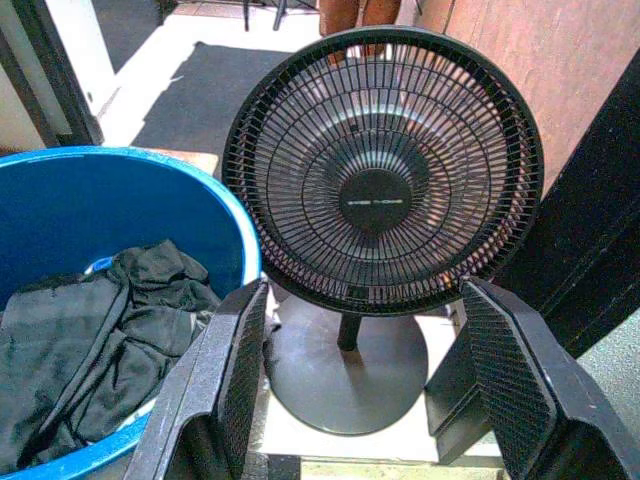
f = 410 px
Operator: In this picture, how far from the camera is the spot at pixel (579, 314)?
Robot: 14.5 in
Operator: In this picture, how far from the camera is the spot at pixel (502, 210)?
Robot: 17.3 in
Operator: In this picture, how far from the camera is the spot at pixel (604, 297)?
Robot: 13.5 in
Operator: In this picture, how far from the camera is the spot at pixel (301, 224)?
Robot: 18.5 in
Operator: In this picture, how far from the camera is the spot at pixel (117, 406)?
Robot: 14.0 in
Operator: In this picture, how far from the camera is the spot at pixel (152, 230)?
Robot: 17.7 in
